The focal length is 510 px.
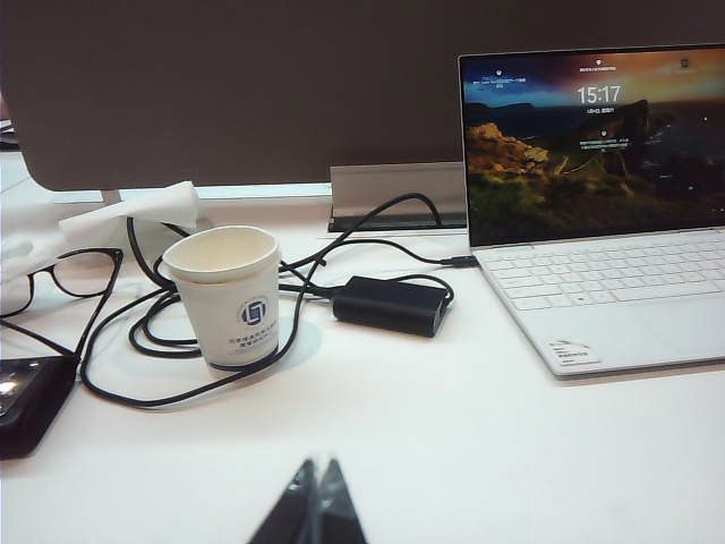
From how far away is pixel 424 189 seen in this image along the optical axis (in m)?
0.678

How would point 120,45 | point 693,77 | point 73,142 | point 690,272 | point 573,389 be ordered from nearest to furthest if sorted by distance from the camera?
point 573,389, point 690,272, point 693,77, point 120,45, point 73,142

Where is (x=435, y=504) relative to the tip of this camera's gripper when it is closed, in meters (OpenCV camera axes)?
(0.043, 0.086, 0.181)

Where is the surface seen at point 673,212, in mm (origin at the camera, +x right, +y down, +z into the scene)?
(327, -66, 561)

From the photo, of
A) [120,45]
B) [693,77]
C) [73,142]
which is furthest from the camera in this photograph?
[73,142]

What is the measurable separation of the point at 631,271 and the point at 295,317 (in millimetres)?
315

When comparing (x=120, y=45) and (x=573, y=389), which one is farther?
(x=120, y=45)

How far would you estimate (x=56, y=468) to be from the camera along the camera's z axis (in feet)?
1.007

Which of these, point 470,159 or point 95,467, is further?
point 470,159

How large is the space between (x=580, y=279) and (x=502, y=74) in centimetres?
22.4

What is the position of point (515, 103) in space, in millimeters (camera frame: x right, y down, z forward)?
(149, -175, 533)

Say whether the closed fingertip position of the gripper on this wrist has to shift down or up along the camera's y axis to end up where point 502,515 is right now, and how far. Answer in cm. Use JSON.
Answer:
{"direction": "down", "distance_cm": 8.8}

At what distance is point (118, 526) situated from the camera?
0.271 metres

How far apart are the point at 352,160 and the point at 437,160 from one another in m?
0.116

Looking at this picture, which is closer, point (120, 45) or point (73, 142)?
point (120, 45)

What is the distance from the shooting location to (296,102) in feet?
2.189

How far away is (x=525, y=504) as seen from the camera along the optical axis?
0.900 ft

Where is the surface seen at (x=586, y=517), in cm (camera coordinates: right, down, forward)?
(11.0, 12.6, 26.7)

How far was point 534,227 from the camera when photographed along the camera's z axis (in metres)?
0.548

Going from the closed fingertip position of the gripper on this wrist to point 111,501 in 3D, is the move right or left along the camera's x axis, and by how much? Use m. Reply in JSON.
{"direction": "left", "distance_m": 0.135}

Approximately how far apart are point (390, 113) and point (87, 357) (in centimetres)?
45.7

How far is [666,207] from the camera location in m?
0.560

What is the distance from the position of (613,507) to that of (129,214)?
489 millimetres

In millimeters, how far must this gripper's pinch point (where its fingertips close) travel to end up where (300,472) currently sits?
221

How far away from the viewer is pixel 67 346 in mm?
421

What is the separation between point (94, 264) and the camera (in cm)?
55.2

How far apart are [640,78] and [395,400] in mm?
439
